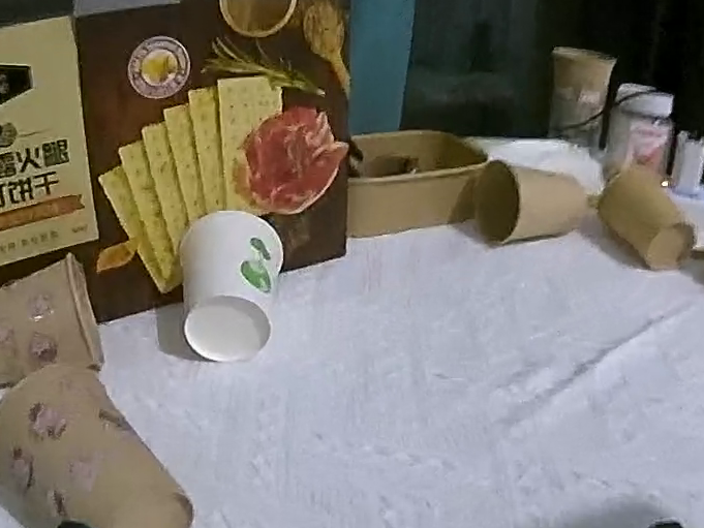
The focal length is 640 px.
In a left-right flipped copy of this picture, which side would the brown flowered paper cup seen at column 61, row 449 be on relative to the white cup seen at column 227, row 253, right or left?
right
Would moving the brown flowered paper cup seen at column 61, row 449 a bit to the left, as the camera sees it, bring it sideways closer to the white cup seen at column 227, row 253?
no
